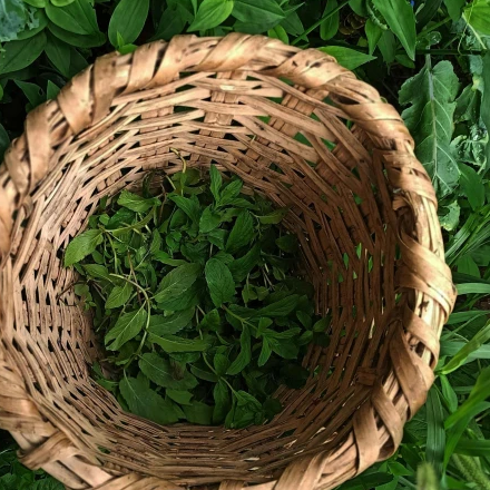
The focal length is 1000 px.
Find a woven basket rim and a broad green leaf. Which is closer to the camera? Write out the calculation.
Woven basket rim: at (90, 114), depth: about 58.9 cm
Broad green leaf: at (433, 121), depth: about 69.4 cm
Compare the depths: 58.9 < 69.4
Closer to the camera: woven basket rim
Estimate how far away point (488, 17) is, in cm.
67.0
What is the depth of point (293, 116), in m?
0.676
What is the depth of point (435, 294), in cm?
59.4
